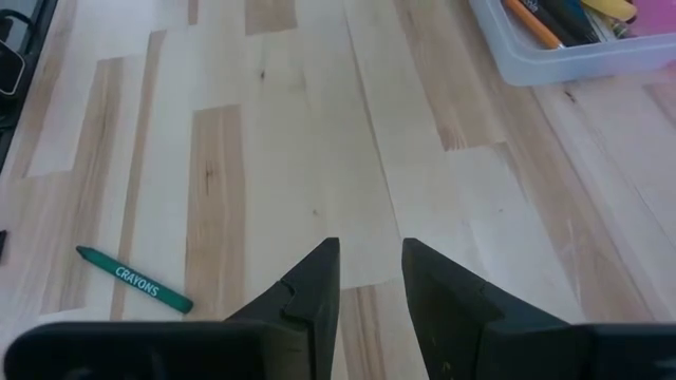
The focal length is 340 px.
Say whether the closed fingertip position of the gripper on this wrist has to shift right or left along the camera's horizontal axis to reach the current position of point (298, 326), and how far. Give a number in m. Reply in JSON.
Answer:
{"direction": "left", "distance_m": 0.017}

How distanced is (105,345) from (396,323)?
0.566 ft

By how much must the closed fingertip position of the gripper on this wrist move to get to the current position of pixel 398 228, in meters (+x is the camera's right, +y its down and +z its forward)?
(0.026, 0.003, 0.103)

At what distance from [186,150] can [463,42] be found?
9.15 inches

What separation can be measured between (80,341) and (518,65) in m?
0.270

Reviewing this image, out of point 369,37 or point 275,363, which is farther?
point 369,37

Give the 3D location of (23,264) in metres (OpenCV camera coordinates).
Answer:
(-0.202, 0.045, 0.217)

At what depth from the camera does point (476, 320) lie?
60mm

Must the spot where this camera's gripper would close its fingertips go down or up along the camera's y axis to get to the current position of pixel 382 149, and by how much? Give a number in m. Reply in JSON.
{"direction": "up", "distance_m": 0.049}

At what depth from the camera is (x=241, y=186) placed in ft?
0.763

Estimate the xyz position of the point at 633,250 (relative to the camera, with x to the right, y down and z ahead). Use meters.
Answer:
(0.171, 0.033, 0.198)

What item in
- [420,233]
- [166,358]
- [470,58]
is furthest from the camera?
[470,58]

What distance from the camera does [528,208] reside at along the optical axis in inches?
8.38

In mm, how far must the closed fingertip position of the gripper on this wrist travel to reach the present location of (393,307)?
97

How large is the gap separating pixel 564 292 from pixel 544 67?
0.147 m

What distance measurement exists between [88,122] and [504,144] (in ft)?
1.022

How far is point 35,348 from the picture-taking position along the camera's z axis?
0.035 metres

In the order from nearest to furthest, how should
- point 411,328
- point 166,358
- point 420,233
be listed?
point 166,358
point 411,328
point 420,233

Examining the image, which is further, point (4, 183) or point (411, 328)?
point (4, 183)

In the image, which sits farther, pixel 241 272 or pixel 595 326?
pixel 241 272

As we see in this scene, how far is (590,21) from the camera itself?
0.257 meters

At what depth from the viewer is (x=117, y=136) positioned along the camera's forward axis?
258 millimetres

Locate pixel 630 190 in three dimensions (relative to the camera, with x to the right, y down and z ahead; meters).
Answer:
(0.183, -0.002, 0.214)

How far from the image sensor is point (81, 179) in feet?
0.797

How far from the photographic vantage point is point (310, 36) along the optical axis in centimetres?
29.2

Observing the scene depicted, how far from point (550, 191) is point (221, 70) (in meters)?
0.260

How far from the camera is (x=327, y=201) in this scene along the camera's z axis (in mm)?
223
